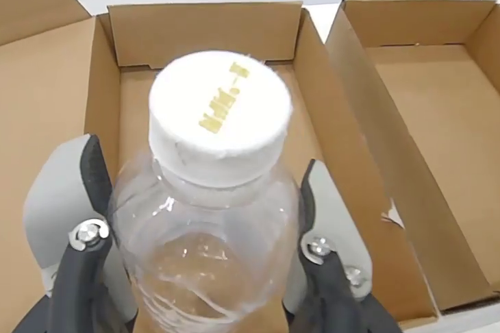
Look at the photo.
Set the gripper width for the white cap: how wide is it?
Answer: Around 33mm
